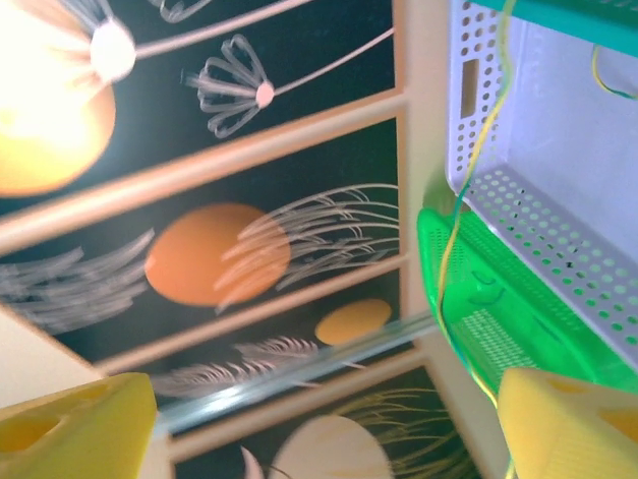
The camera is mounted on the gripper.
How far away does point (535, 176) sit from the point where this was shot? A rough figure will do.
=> 19 inches
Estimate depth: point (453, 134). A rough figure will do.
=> 19 inches
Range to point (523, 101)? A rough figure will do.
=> 18 inches
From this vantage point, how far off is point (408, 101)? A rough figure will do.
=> 21 inches
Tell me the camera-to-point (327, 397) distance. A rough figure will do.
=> 36 inches
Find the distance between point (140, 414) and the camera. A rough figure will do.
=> 3 inches
